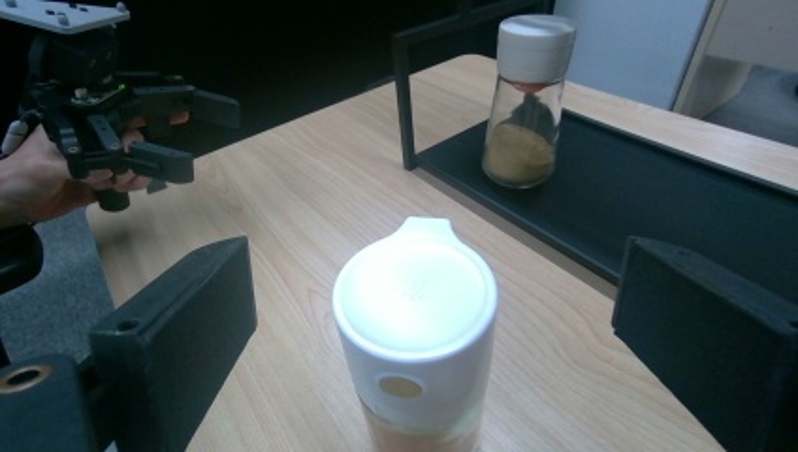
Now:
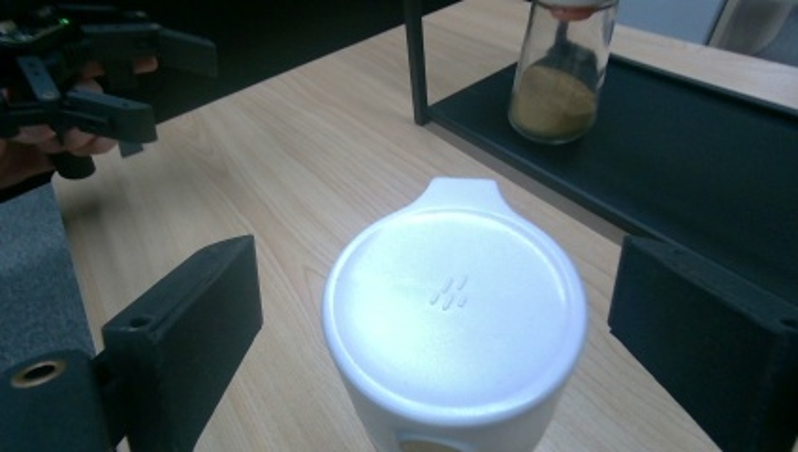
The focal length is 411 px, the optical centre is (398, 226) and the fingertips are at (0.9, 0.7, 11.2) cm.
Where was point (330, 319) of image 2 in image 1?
[337, 307]
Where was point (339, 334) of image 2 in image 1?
[344, 314]
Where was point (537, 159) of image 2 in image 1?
[504, 201]
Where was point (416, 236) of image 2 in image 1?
[394, 256]
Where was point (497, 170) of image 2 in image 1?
[472, 209]
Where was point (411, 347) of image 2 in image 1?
[389, 320]
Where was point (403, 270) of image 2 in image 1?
[384, 276]
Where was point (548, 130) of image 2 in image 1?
[514, 178]
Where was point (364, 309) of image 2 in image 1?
[359, 300]
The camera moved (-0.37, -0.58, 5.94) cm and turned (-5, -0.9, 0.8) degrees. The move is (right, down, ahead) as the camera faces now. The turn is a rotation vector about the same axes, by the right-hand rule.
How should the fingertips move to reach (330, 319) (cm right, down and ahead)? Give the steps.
Match in image 1: (337, 307)
Lens distortion: small
Corrected for the turn = (337, 307) rotated by (5, 0.9, -0.8) degrees = (345, 271)
Disparity in y = 271 - 319 = -48 px
Pixels from centre = 271 - 226 = 45 px
Depth = (focal length * move down - pixels from centre * move ahead) / disparity = (411 * (-0.58) - 45 * 5.94) / (-48) = (-238.38 - 267.3) / (-48) = -505.68 / (-48) = 10.5 cm
Right of the camera = (x - centre x) * depth / focal length = (330 - 398) * 10.5 / 411 = -1.7 cm
Down from the camera = (y - centre y) * depth / focal length = (319 - 226) * 10.5 / 411 = 2.4 cm
Offset = (right, down, depth) - fingertips = (-1.7, 2.4, 10.5) - (0.9, 0.7, 11.2) = (-2.6, 1.7, -0.7) cm
Between the fingers? maybe
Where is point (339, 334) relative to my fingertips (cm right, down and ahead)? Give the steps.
Match in image 1: (344, 314)
Lens distortion: small
Corrected for the turn = (344, 314) rotated by (5, 0.9, -0.8) degrees = (352, 278)
Disparity in y = 278 - 334 = -56 px
Pixels from centre = 278 - 226 = 52 px
Depth = (focal length * move down - pixels from centre * move ahead) / disparity = (411 * (-0.58) - 52 * 5.94) / (-56) = (-238.38 - 308.88) / (-56) = -547.26 / (-56) = 9.8 cm
Right of the camera = (x - centre x) * depth / focal length = (339 - 398) * 9.8 / 411 = -1.4 cm
Down from the camera = (y - centre y) * depth / focal length = (334 - 226) * 9.8 / 411 = 2.6 cm
Offset = (right, down, depth) - fingertips = (-1.4, 2.6, 9.8) - (0.9, 0.7, 11.2) = (-2.3, 1.9, -1.4) cm
Between the fingers? maybe
